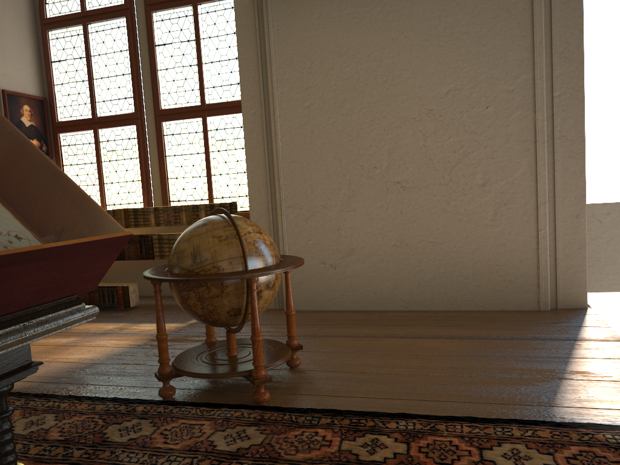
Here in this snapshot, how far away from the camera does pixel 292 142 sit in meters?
6.74

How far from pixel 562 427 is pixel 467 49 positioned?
435cm

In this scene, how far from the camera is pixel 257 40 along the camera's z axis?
22.3 ft

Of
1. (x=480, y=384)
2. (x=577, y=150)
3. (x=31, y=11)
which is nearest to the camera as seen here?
(x=480, y=384)

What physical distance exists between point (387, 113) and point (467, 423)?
4.03 meters

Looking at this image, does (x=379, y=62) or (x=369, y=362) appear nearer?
(x=369, y=362)

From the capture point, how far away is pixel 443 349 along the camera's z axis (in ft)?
16.2

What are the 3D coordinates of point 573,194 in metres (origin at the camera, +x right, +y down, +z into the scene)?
(2.95, -0.54, 6.00)

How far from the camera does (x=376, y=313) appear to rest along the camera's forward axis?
21.4ft

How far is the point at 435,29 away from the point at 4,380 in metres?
5.82

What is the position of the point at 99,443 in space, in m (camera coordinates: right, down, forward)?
(-1.33, 1.27, 3.40)

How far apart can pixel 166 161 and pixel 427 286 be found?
4486mm

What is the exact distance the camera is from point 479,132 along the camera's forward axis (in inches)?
241

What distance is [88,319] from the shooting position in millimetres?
1817

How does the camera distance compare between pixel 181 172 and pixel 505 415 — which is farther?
pixel 181 172

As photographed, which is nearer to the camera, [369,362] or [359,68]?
[369,362]

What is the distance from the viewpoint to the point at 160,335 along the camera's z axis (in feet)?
13.4

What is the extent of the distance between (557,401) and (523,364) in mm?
768

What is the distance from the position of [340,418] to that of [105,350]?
3.19 m

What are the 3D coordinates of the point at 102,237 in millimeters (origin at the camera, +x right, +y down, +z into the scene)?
(-658, -18, 1704)

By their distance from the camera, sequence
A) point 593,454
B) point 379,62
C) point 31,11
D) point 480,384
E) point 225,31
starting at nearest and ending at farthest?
point 593,454 → point 480,384 → point 379,62 → point 225,31 → point 31,11

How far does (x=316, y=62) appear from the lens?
258 inches

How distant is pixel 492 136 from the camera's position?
6080mm
